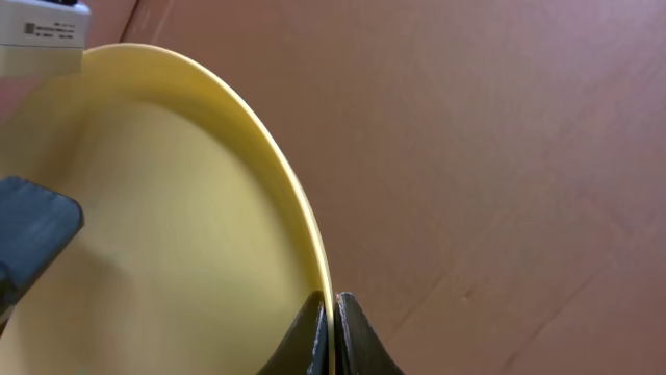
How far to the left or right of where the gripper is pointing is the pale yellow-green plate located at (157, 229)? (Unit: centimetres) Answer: 6.6 centimetres to the left
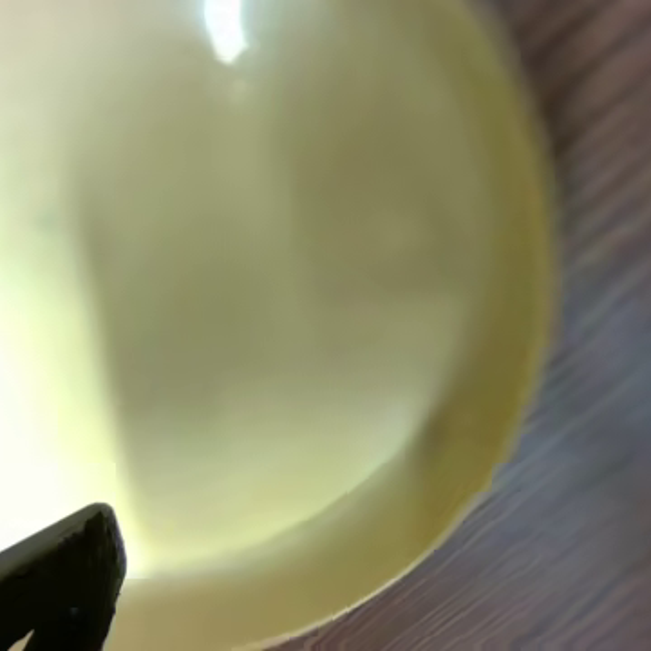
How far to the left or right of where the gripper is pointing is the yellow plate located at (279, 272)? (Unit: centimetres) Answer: 2.8 centimetres to the left
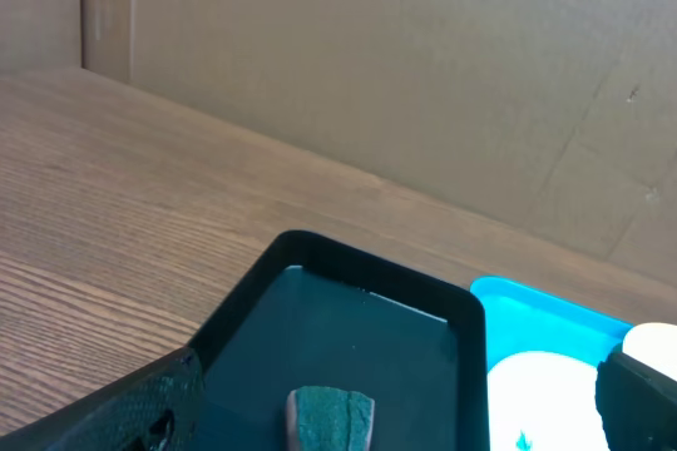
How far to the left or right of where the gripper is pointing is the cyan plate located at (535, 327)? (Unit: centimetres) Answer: 13.9 centimetres to the right
